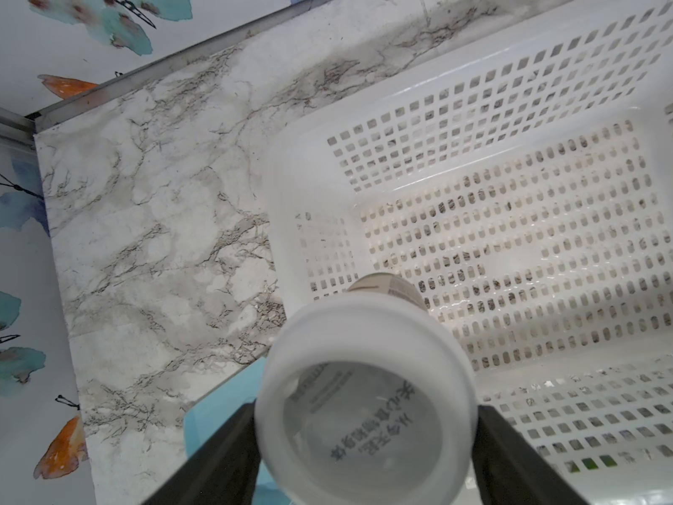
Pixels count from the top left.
### Find the distance between pixel (x=549, y=466) and the camera. Use centimetres.
6.1 centimeters.

### In this image, which is closer: pixel (x=562, y=116) or pixel (x=30, y=487)?
Pixel (x=562, y=116).

### If you measured straight from pixel (x=562, y=116) to pixel (x=144, y=447) with a ruler, what would you get in centimetres?
53.7 centimeters.

### what depth is pixel (x=289, y=340) at
Use centimetres.
8.0 centimeters.

### Could you estimate how far pixel (x=458, y=377) is from the camera in centimetres?
7.3 centimeters.

